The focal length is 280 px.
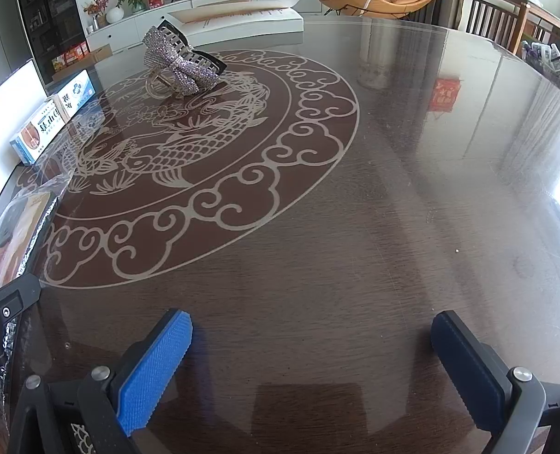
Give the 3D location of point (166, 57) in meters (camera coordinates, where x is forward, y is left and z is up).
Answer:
(0.214, 0.108, 0.155)

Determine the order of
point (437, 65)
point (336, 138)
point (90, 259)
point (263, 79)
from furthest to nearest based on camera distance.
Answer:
point (437, 65) → point (263, 79) → point (336, 138) → point (90, 259)

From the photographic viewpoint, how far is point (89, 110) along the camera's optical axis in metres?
0.284

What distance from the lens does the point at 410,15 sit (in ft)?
5.726

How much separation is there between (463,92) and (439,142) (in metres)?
0.129

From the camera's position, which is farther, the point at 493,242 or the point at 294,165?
the point at 294,165

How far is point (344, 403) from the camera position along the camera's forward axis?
9.7cm

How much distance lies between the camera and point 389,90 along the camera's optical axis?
0.784 feet

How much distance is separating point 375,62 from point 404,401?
0.335 meters

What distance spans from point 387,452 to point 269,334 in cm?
7.4

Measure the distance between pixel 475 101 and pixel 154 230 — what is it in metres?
0.321

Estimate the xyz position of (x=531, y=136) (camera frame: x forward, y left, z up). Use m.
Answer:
(0.196, -0.255, 0.096)

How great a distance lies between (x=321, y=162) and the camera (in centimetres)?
17.9

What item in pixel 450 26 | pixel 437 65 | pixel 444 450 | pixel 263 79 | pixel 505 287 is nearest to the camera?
pixel 444 450

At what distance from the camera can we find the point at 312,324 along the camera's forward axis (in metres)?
0.119

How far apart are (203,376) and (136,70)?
0.425 metres

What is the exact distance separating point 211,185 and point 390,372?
145 mm

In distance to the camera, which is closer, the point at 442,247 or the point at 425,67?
the point at 442,247

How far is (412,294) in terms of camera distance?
122mm

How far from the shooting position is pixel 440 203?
15.3cm

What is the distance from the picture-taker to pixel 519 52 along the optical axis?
1.097m

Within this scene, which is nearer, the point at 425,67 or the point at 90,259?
the point at 90,259

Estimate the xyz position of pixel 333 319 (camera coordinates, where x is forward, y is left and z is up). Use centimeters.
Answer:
(11.9, -2.3, -4.1)
